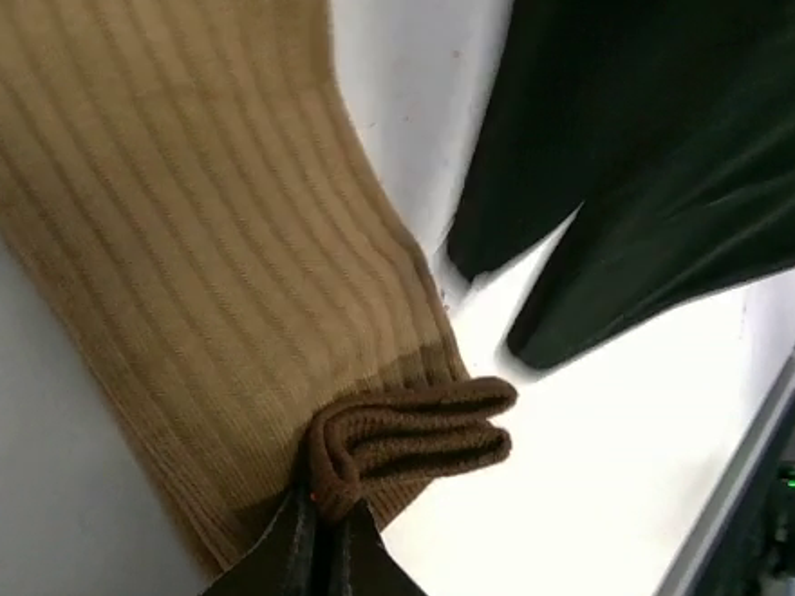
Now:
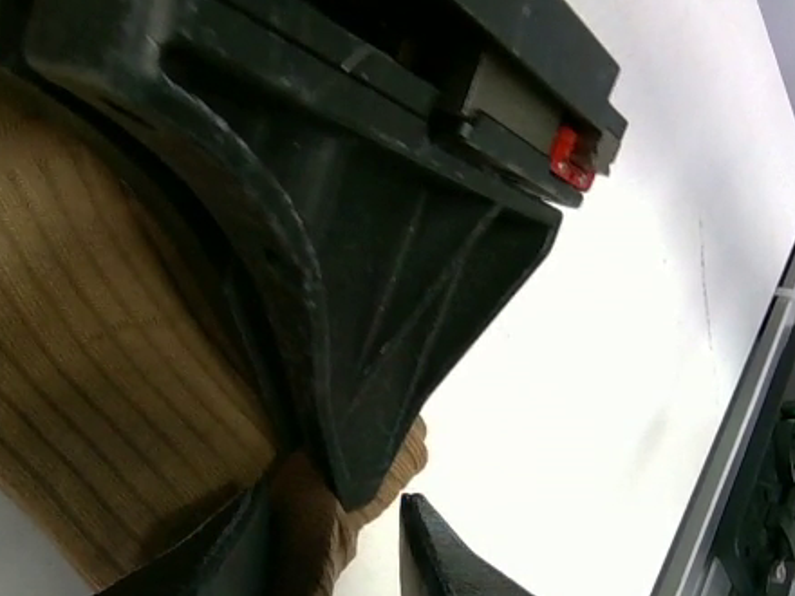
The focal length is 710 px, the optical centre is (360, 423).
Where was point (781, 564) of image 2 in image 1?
out of view
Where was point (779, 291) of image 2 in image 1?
[794, 353]
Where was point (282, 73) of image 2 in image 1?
moved
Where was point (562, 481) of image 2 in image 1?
[593, 497]
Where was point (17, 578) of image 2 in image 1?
[88, 494]
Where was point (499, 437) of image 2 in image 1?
[552, 441]
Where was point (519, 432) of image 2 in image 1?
[569, 439]
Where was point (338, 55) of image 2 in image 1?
moved
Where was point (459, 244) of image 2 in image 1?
moved
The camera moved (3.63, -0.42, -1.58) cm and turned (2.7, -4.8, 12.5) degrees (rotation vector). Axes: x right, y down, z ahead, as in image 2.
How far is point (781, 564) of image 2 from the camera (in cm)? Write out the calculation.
In image 1: out of view, so can't triangulate
Depth ≈ 36.8 cm
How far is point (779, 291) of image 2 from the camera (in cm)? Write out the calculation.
In image 1: (794, 353)
Lens distortion: small
Without the rotation = (794, 353) rotated by (-2.7, 4.8, -12.5) degrees = (853, 280)
Shift in x = 853 - 779 = 74 px
Pixels from centre = 853 - 360 = 493 px
Depth = (focal length × move right - pixels from centre × move ahead) / shift = (710 × 3.63 - 493 × (-1.58)) / 74 = (2577.3 - (-778.94)) / 74 = 3356.24 / 74 = 45.4 cm
